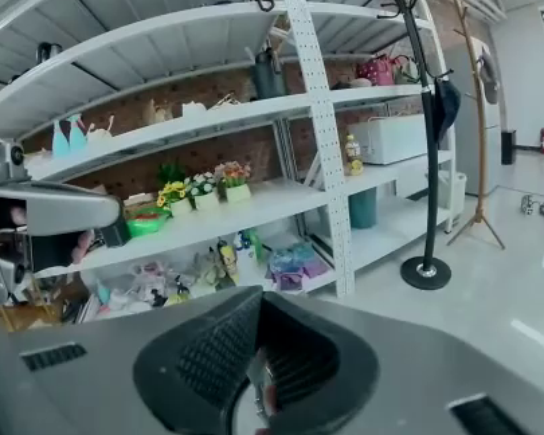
Give me the range from the camera to the surface at (400, 24).
[1] 51.2 centimetres [2] 111.1 centimetres [3] 75.4 centimetres
3
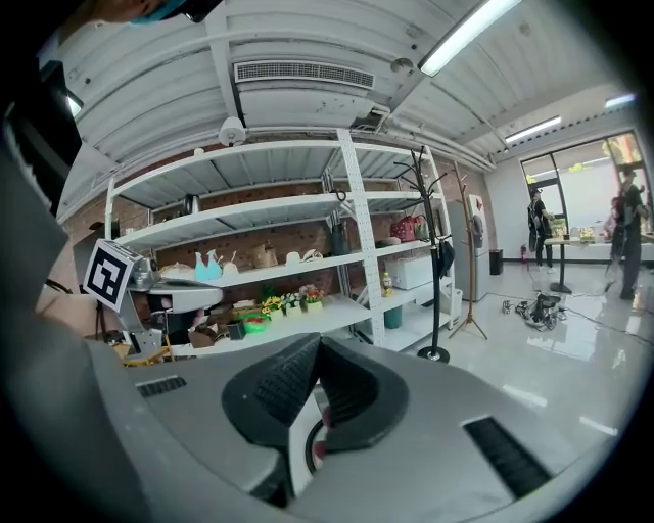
Give me the range from the camera to the surface at (271, 254).
[1] 259.2 centimetres [2] 114.6 centimetres [3] 172.3 centimetres [4] 390.0 centimetres
2
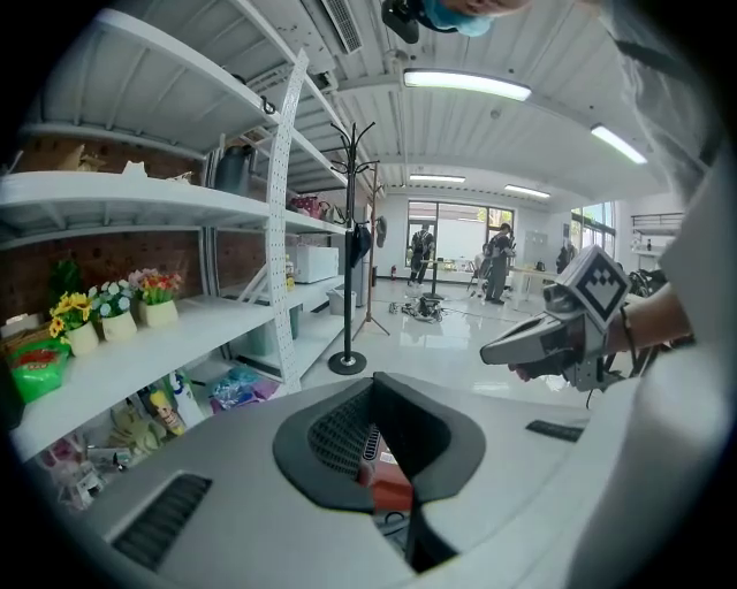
Give me the range from the camera to the surface at (396, 185).
[1] 915.3 centimetres [2] 450.8 centimetres [3] 222.1 centimetres
2
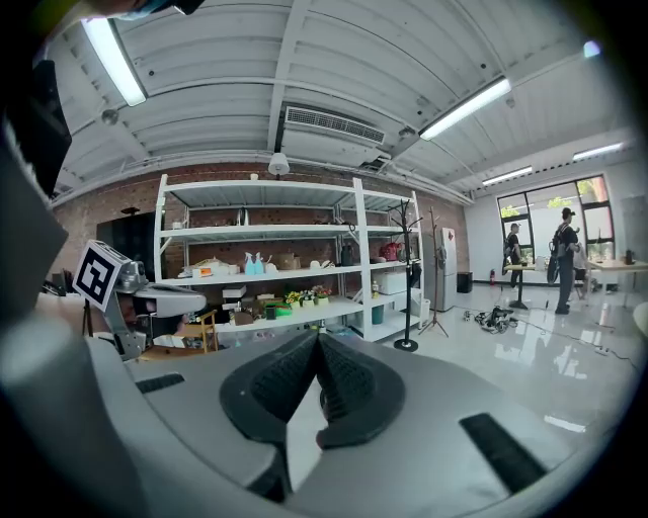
Give me the range from the camera to the surface at (312, 300).
[1] 162.1 centimetres [2] 82.0 centimetres
1
